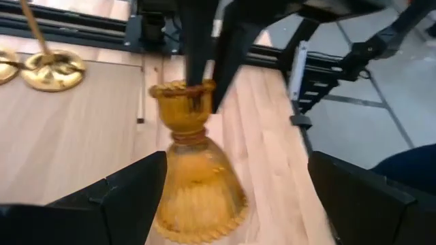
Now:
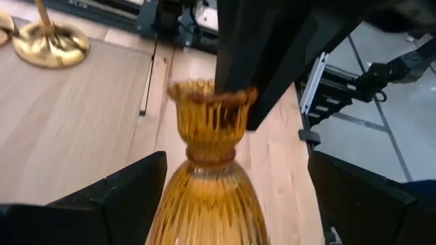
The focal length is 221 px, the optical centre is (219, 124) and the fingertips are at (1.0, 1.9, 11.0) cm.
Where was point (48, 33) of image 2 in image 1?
[49, 62]
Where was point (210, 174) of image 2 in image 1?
[189, 150]
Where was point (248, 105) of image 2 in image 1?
[210, 93]
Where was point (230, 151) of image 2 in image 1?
[201, 129]
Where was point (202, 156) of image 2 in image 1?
[181, 137]
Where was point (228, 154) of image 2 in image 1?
[200, 132]
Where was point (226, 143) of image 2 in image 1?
[197, 124]
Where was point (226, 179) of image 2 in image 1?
[203, 152]
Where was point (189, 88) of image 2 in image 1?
[164, 86]
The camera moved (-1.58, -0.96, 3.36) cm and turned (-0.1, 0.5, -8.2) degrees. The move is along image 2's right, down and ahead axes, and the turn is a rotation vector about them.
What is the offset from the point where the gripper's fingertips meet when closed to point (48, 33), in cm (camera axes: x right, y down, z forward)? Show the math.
Match in image 1: (49, 62)
Lens distortion: small
Corrected for the turn = (49, 62) rotated by (0.1, -0.5, 8.2) degrees = (57, 37)
Disparity in x = 57 - 48 = 9 px, too small to triangulate
Estimated depth: about 23.0 cm
Right of the camera: about -18.1 cm
Down from the camera: about -9.6 cm
From the fingertips = (right, down, depth) - fingertips = (-18.1, -9.6, 23.0) - (1.0, 1.9, 11.0) = (-19.1, -11.5, 12.0) cm
Would the fingertips close on that exact spot? no
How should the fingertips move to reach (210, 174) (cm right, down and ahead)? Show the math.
Match in image 1: (189, 150)
Lens distortion: small
Corrected for the turn = (189, 150) rotated by (0.1, -0.5, 8.2) degrees = (184, 145)
Disparity in y = 145 - 174 = -29 px
Pixels from centre = 145 - 124 = 21 px
Depth = (focal length * move down - pixels from centre * move ahead) / disparity = (221 * (-0.96) - 21 * 3.36) / (-29) = (-212.16 - 70.56) / (-29) = -282.72 / (-29) = 9.7 cm
Right of the camera = (x - centre x) * depth / focal length = (210 - 219) * 9.7 / 221 = -0.4 cm
Down from the camera = (y - centre y) * depth / focal length = (174 - 124) * 9.7 / 221 = 2.2 cm
From the fingertips = (right, down, depth) - fingertips = (-0.4, 2.2, 9.7) - (1.0, 1.9, 11.0) = (-1.4, 0.3, -1.3) cm
Would the fingertips close on that exact spot? yes
